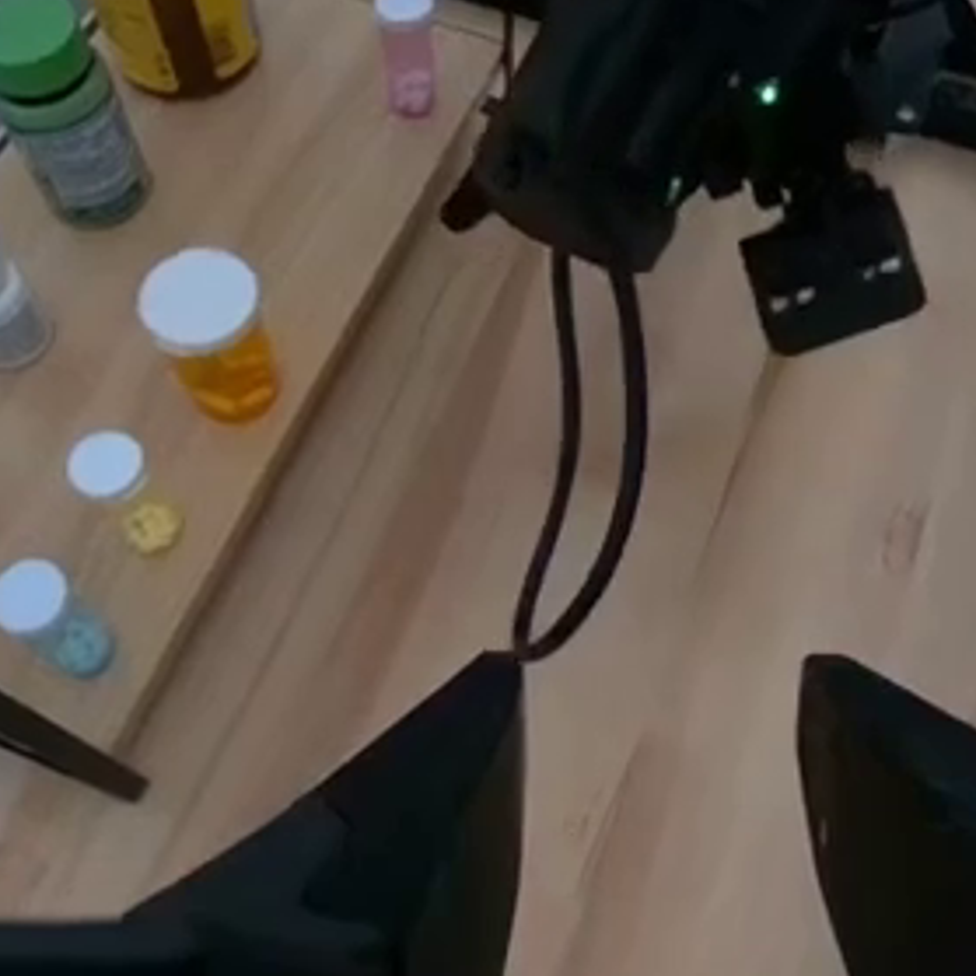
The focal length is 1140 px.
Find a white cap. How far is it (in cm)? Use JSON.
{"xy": [201, 285], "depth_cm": 43.5}
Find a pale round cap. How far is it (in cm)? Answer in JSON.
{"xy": [29, 596], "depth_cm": 38.4}
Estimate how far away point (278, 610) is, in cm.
49.6
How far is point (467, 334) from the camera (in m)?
0.561
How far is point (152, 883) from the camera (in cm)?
44.7
